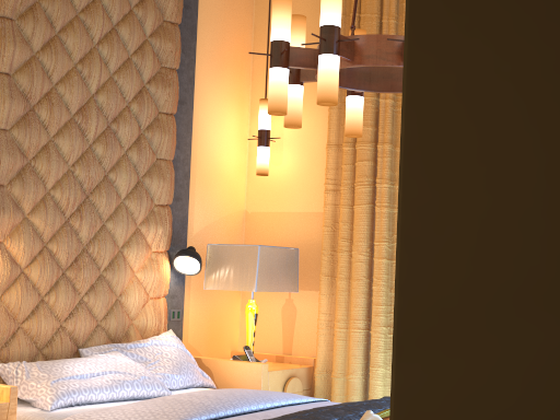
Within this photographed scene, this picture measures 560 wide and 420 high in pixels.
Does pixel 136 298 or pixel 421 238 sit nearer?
pixel 421 238

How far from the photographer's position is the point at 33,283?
5.35 meters

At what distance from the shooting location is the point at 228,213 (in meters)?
6.91

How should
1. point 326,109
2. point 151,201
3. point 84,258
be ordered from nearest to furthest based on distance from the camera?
point 84,258 → point 151,201 → point 326,109

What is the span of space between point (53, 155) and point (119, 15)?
3.32 ft

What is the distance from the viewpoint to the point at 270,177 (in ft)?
22.9

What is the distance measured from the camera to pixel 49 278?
5402mm

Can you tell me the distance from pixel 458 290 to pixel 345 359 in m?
5.40

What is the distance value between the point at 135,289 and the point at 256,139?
4.86 ft

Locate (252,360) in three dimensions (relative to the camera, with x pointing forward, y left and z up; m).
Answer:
(6.21, 0.18, -0.96)

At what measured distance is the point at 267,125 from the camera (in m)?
6.76

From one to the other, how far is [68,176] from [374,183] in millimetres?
1969

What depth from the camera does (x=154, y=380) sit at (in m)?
5.36

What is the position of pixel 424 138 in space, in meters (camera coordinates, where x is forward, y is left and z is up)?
(1.01, -0.15, 0.07)

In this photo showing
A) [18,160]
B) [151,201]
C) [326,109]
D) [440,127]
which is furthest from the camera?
[326,109]

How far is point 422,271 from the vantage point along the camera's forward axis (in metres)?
1.00

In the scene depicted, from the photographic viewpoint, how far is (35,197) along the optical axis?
5.32 m

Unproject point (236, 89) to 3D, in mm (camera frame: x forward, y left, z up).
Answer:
(6995, 305, 863)

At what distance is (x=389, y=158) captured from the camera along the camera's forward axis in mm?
6228

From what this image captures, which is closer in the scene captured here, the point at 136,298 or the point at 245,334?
the point at 136,298

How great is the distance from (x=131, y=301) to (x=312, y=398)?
4.27 ft

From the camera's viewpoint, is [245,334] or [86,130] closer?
[86,130]

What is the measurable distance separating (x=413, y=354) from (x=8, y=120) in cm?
451
